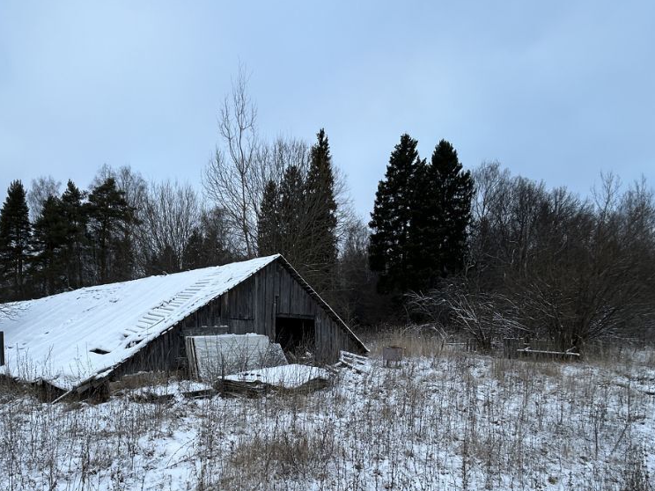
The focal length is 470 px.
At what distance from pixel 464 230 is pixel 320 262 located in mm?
15483

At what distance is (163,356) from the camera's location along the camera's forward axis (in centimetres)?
1074

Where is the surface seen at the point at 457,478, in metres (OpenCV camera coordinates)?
(1.48, 2.77, 5.95)

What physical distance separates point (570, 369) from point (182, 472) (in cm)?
1032

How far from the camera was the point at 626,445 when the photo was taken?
7289 mm

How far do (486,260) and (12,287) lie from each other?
34.9 meters

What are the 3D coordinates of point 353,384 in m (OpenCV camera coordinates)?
(0.51, 3.23, 11.22)

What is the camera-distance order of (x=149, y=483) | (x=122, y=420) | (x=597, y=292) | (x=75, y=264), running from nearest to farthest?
(x=149, y=483), (x=122, y=420), (x=597, y=292), (x=75, y=264)

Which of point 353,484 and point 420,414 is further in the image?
point 420,414

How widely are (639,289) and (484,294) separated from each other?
5.18 meters

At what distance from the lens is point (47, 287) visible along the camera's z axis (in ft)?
107

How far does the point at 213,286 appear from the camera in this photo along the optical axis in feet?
43.2

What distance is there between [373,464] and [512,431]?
2.58 m

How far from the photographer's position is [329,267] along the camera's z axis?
26.9m

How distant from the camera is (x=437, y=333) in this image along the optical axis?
2283 centimetres

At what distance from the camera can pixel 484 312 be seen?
18740mm

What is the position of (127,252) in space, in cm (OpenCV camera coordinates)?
(-1516, 51, 3318)

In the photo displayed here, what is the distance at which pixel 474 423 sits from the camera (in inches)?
304

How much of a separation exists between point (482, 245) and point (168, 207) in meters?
24.1

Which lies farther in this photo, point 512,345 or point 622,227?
point 622,227

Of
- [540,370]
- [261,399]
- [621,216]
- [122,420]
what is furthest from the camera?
[621,216]

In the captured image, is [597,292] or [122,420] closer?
[122,420]

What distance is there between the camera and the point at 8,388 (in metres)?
9.75
